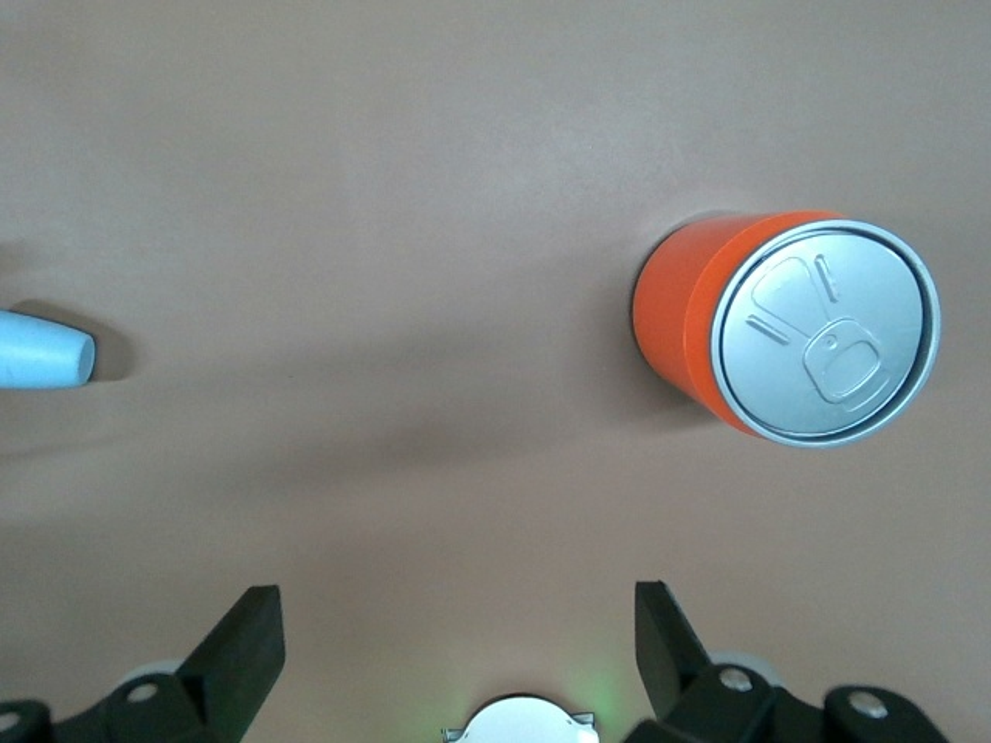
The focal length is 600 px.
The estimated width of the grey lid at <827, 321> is 6 in.
